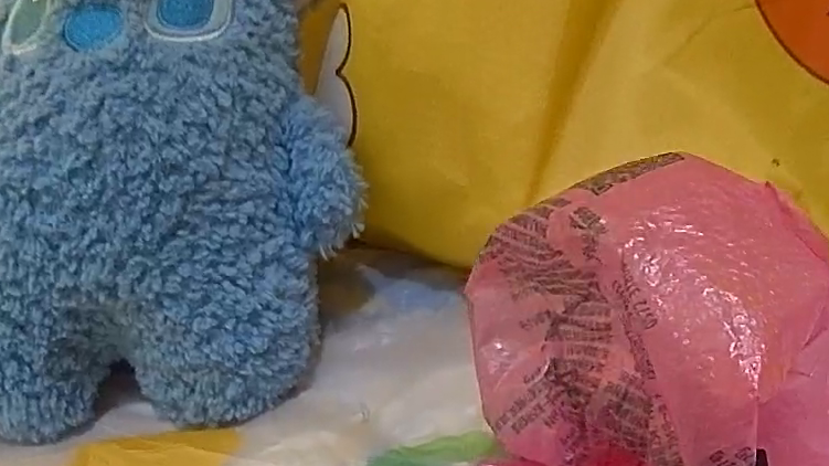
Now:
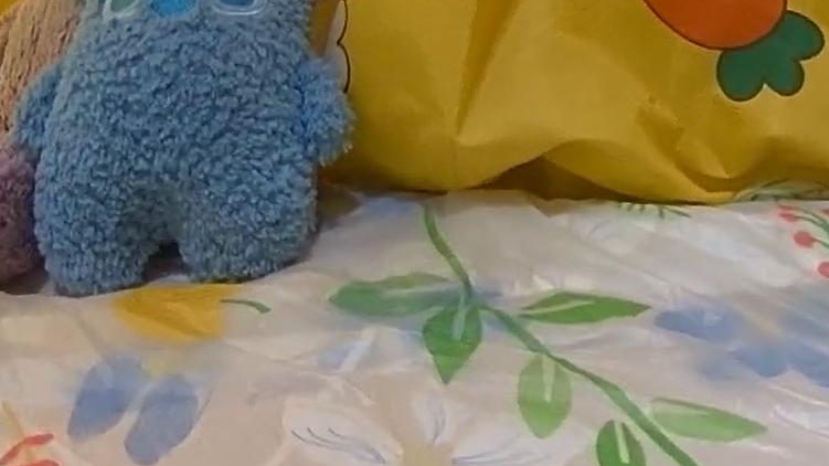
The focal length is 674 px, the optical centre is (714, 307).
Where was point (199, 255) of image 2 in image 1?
[163, 392]
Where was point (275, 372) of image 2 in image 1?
out of view
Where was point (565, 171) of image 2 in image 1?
hidden
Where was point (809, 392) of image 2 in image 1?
out of view
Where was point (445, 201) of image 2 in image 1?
hidden
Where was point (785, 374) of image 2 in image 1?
out of view
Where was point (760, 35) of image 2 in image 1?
out of view
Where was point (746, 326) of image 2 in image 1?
out of view
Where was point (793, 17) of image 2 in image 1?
out of view
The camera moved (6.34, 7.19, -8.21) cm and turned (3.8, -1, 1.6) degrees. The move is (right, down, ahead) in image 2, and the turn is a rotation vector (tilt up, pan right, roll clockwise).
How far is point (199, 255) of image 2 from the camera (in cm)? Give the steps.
In image 1: (163, 392)
Lens distortion: too large to triangulate
Estimated depth ≈ 25.8 cm
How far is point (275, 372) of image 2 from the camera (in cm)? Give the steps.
In image 1: out of view, so can't triangulate
Estimated depth ≈ 22.4 cm
